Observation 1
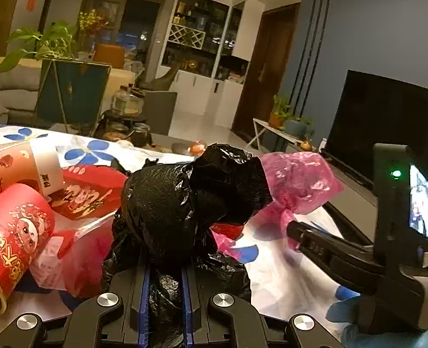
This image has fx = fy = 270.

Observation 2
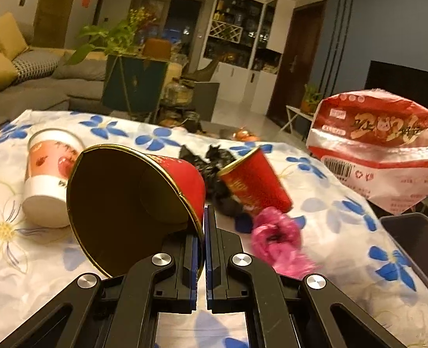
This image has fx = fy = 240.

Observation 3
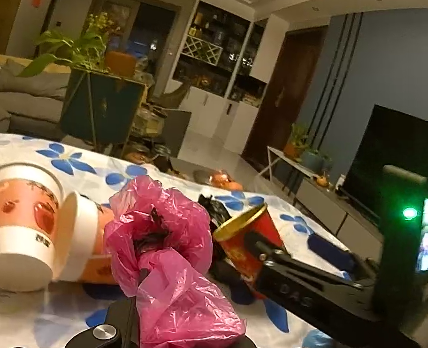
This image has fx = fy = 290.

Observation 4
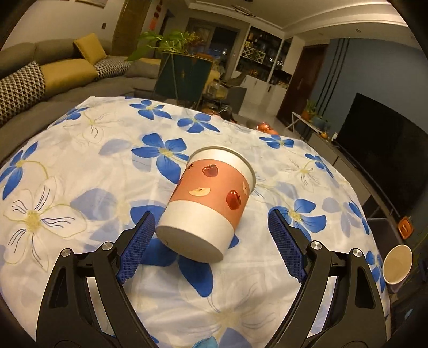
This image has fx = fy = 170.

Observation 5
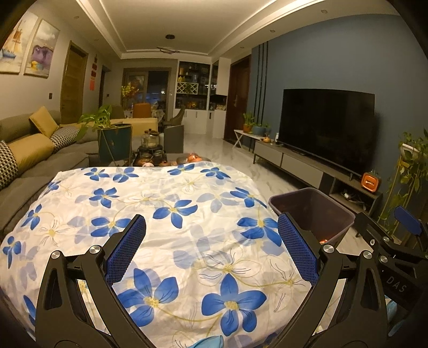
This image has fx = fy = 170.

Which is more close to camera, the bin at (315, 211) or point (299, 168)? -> The bin at (315, 211).
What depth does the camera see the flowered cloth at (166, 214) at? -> About 35 centimeters.
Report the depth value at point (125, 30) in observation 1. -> About 415 centimeters.
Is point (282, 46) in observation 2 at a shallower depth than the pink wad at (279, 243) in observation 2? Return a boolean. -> False
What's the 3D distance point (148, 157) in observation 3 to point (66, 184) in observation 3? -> About 52 centimeters.
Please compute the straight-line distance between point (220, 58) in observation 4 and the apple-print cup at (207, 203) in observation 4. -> About 498 centimeters.
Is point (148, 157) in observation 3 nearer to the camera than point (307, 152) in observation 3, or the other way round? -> Point (148, 157) in observation 3.
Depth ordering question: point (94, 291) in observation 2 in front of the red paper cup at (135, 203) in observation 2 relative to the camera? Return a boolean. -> True
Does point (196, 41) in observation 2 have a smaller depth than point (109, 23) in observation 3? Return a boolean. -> False
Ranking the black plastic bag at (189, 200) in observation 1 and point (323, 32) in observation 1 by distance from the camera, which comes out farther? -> Point (323, 32) in observation 1.
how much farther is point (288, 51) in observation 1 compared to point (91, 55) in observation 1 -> About 51 centimeters.
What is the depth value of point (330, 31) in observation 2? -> About 266 centimeters.
